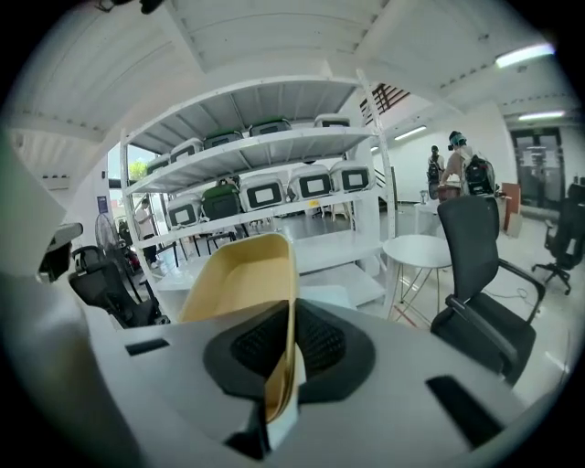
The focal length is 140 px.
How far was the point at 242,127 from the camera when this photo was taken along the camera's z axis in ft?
3.559

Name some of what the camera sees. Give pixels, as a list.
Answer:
- tan container (239, 285)

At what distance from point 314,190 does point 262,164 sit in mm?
599

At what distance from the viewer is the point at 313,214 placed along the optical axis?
4928 mm

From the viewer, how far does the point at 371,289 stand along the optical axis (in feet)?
3.489

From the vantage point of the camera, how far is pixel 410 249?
0.679 meters

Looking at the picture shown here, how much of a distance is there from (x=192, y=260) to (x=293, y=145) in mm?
1508

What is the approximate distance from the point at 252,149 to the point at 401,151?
5.025m

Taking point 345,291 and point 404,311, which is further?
point 404,311

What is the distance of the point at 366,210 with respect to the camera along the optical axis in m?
1.321

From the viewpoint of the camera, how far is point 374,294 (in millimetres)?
1005

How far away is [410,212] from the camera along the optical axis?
3169 mm

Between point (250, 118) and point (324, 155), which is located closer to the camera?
point (250, 118)

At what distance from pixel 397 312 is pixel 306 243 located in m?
1.041

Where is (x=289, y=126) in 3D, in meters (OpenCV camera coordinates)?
(-0.019, -0.710, 0.803)

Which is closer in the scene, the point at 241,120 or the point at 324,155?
the point at 241,120

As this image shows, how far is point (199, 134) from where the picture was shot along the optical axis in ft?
3.212

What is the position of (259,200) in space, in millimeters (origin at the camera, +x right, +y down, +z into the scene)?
(-228, -212, 926)
